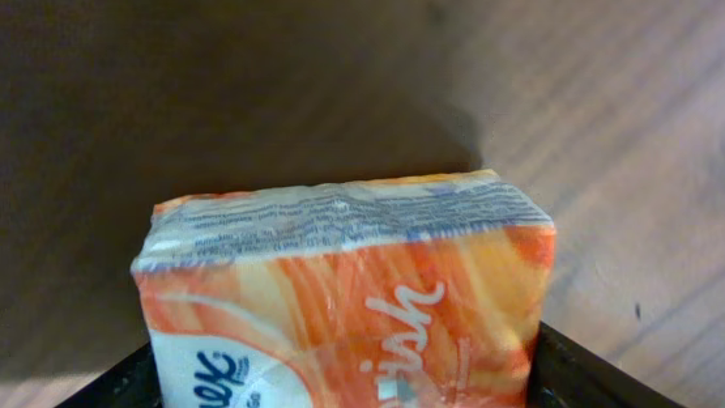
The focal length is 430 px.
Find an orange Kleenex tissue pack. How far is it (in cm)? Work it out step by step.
Pixel: (345, 302)
Edges: (150, 333), (542, 301)
Apparent span = sqrt((542 - 150)**2 + (333 - 301)**2) = 393 px
Physical span ~ 6.7 cm
Distance = focal length * physical span / apparent span = 430 * 6.7 / 393 = 7.3 cm
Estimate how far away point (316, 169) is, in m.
0.091
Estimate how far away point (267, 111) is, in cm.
8.4
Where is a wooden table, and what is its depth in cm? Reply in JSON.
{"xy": [659, 131], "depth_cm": 10.9}
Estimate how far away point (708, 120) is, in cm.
11.2
